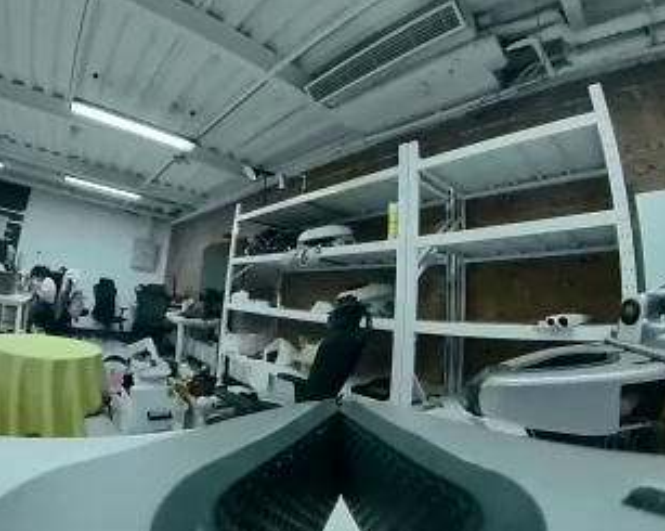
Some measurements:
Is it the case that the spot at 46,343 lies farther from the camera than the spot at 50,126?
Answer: no
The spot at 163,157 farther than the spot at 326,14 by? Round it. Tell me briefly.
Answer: Roughly 2.5 metres farther from the camera.
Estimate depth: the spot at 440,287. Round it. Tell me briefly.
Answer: It's about 2.2 metres away.
